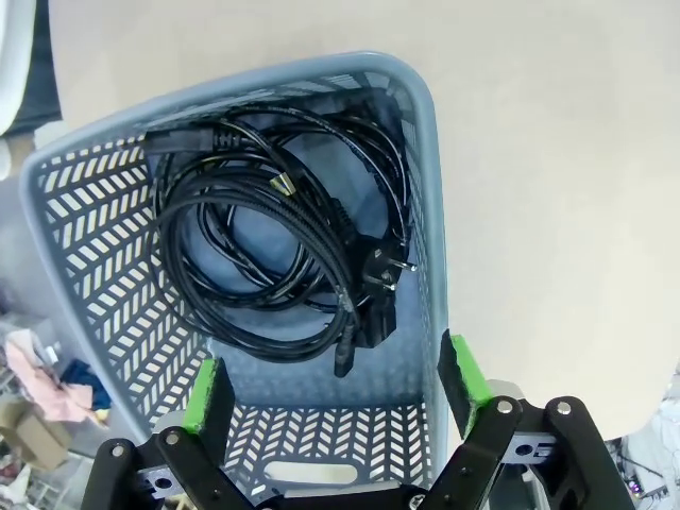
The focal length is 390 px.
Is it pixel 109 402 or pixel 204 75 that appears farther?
pixel 109 402

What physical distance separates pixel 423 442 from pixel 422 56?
0.301 meters

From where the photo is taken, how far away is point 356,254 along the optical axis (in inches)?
9.64

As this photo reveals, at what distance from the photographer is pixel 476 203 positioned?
10.39 inches

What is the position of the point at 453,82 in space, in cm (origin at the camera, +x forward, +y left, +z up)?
(22.9, -7.4, 11.8)

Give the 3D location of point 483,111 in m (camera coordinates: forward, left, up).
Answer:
(0.234, -0.096, 0.101)

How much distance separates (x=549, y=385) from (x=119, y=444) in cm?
36.5

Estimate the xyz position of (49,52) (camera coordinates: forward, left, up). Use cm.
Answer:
(25.3, 28.0, 20.0)

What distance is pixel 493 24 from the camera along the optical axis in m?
0.207

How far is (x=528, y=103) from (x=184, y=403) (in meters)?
0.361

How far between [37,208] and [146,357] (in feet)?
0.462

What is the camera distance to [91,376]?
1.842 meters

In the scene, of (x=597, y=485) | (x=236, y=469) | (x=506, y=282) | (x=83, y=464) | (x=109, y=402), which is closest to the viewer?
(x=597, y=485)

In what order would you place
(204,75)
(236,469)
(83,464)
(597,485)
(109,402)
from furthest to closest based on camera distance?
1. (83,464)
2. (109,402)
3. (236,469)
4. (204,75)
5. (597,485)

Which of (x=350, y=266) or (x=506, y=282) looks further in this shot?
(x=506, y=282)

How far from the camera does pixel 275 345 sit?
30.7cm

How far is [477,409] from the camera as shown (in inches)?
3.95

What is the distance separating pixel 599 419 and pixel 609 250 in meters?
0.218

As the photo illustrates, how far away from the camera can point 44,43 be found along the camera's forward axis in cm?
24.8

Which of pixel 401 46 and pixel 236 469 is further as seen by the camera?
pixel 236 469

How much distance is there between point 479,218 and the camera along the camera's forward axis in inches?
10.55

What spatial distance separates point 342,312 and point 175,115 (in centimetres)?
15.7

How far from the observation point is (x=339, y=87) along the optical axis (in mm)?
205
